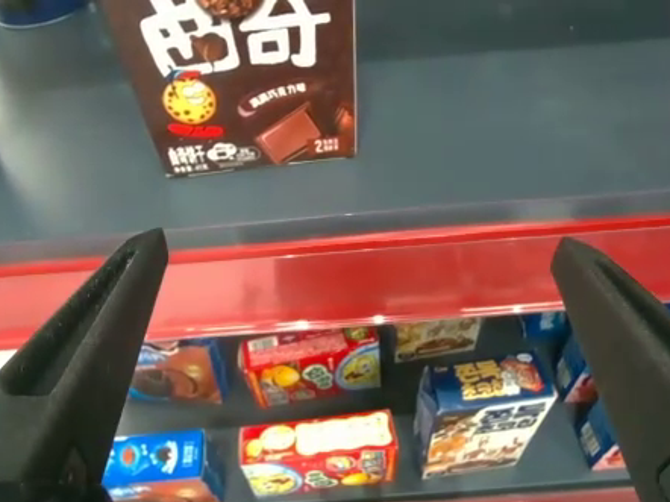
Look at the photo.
### I want to know how far the grey shelf board at pixel (578, 108) is from the camera. Reply in plain English.
Estimated at 26.4 centimeters.

### Looking at this picture, how long is the cookie box at pixel (308, 455)? Reply in plain English.
It measures roughly 15.4 centimeters.

### For this image, determine the depth of the cookie box at pixel (308, 455). Reply in plain English.
Its depth is about 48.4 centimeters.

### What's the depth of the red shelf rail at pixel (446, 272) in this frame? Reply in plain English.
The camera is 21.9 centimeters from the red shelf rail at pixel (446, 272).

